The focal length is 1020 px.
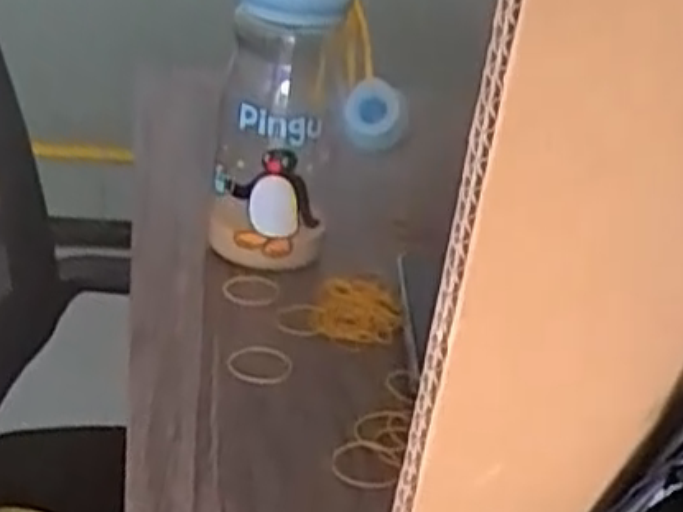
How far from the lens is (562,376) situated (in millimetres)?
453

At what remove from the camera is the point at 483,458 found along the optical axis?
1.704 ft

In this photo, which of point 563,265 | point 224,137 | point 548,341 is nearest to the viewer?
point 563,265

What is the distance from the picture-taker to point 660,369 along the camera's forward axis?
447 mm

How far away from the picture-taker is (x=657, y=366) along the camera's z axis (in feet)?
1.46

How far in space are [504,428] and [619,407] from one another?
6.0 cm

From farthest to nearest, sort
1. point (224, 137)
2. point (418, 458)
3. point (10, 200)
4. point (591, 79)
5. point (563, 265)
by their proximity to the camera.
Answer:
point (10, 200)
point (224, 137)
point (563, 265)
point (418, 458)
point (591, 79)

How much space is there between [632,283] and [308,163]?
0.919ft

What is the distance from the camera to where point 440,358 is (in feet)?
0.90

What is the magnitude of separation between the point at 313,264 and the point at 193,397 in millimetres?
191

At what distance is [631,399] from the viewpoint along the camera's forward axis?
45.9 cm

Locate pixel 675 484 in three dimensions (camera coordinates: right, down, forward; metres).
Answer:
(0.135, 0.093, 0.421)

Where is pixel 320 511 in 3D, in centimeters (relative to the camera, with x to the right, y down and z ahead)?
(-1.0, 11.6, 46.5)

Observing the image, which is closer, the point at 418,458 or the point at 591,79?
the point at 591,79

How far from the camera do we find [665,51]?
0.26m

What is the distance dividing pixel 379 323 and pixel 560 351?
0.19 meters

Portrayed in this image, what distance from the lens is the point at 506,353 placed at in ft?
1.48

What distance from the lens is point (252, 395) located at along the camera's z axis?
0.55 metres

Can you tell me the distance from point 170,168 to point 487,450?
368 millimetres

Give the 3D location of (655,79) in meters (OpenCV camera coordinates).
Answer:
(0.082, -0.046, 0.271)

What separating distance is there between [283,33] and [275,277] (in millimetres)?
154

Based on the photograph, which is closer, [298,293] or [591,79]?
[591,79]

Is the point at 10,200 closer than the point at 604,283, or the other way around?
the point at 604,283
